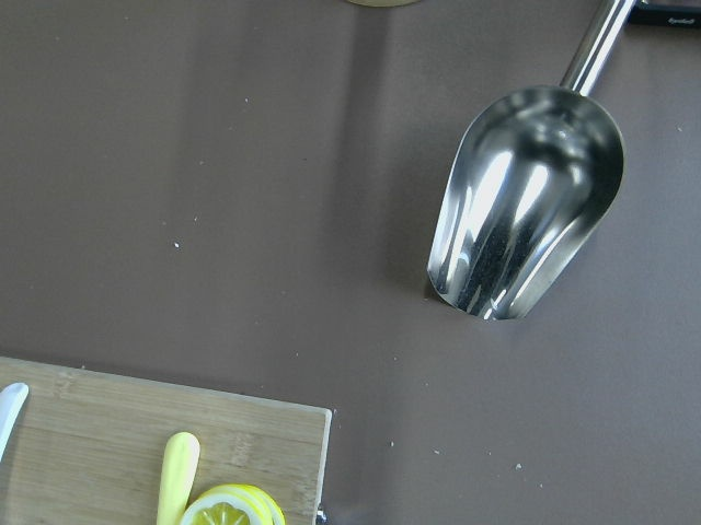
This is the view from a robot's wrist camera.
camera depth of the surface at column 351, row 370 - 13.6 inches
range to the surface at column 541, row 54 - 14.0 inches
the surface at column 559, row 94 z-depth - 11.8 inches
